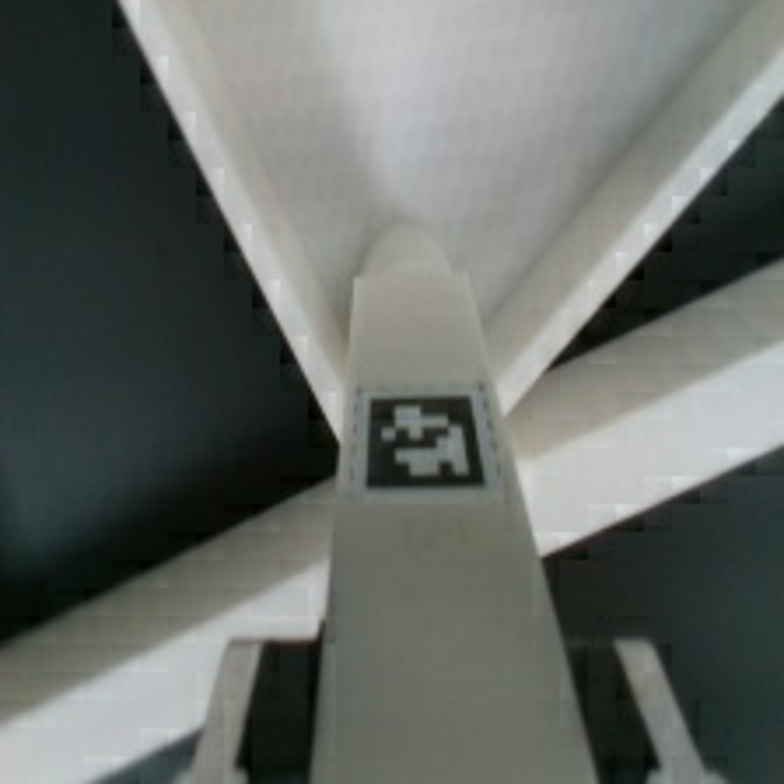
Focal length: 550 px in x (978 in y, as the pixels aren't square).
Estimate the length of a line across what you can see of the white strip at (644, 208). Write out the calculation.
Real span ≈ 2.1 cm
Edges: (611, 179), (664, 225)
Apparent span = sqrt((664 - 611)^2 + (225 - 179)^2) = 70 px
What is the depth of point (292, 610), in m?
0.174
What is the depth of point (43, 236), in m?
0.171
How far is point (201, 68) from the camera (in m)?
0.146
